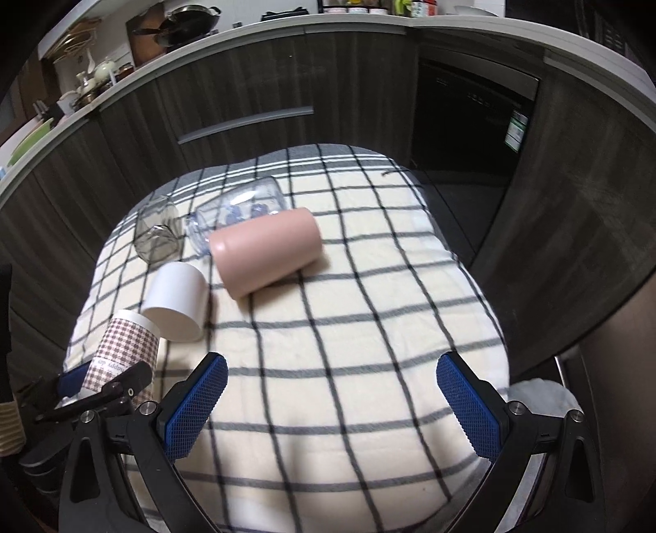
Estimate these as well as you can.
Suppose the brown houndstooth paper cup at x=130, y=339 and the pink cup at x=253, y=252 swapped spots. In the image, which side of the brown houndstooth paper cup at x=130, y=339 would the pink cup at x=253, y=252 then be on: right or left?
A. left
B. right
A.
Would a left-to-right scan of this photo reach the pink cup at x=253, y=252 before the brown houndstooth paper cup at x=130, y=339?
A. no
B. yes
A.
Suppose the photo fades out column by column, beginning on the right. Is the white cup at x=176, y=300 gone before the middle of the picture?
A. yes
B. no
B.
